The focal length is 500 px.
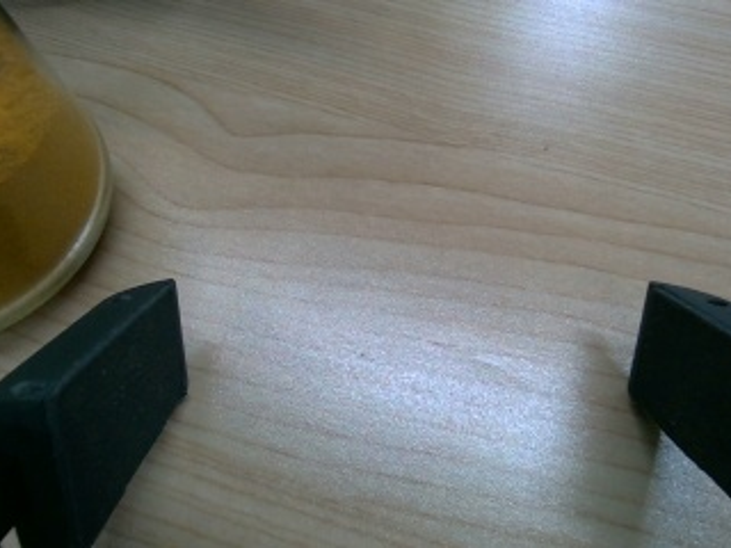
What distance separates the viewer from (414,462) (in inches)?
3.50

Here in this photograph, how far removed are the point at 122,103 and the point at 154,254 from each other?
0.182 ft

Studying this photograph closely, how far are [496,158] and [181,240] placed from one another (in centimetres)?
8.0

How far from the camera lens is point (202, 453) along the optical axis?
0.08 m

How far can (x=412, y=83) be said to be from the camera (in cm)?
14.2

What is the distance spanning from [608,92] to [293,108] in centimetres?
8.8

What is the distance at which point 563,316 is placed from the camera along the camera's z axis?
0.343 ft

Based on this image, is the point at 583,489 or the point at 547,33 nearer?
the point at 583,489

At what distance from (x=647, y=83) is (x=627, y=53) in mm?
13

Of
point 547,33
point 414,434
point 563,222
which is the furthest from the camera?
point 547,33

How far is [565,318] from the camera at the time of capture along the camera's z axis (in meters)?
0.10

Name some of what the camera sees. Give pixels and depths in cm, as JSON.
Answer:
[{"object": "wooden table", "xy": [519, 149], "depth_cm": 12.9}]

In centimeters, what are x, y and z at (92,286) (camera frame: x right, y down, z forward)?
(-5.5, 0.3, 10.0)

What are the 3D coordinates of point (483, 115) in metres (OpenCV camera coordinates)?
(0.032, -0.043, 0.135)

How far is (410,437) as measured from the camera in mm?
91

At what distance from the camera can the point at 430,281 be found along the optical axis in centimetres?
10.9

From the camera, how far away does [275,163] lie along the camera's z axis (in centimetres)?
12.7
